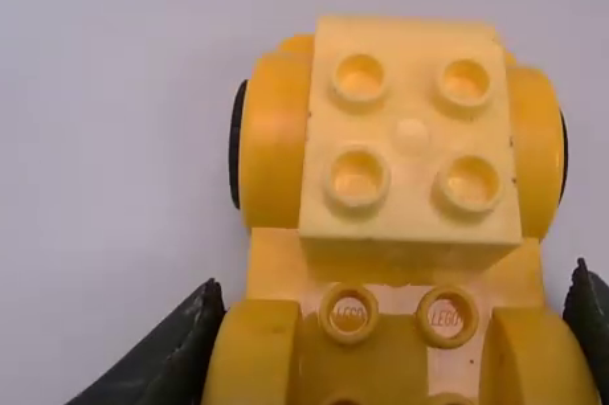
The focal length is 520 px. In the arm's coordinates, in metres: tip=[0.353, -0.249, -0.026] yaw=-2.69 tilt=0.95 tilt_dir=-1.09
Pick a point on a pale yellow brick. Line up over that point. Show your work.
Pale yellow brick: pixel (411, 136)
Where the gripper would land: (371, 314)
Offset right in the image ≈ 0.007 m
Offset up in the image ≈ 0.020 m
Image right, in the arm's axes = (cos(yaw), sin(yaw)) = (cos(-2.69), sin(-2.69)) = (-0.900, -0.436)
Image up, in the arm's axes = (-sin(yaw), cos(yaw)) = (0.436, -0.900)
Move = offset right × image right + offset up × image up = 0.007 × (-0.900, -0.436) + 0.020 × (0.436, -0.900) = (0.002, -0.021) m
Goal = tip + move = (0.353, -0.249) + (0.002, -0.021) = (0.355, -0.270) m
Length of the move = √(0.002² + (-0.021)²) = 0.021 m
Lined up before the move (within 0.02 m)? 0.021 ≥ 0.02, so no
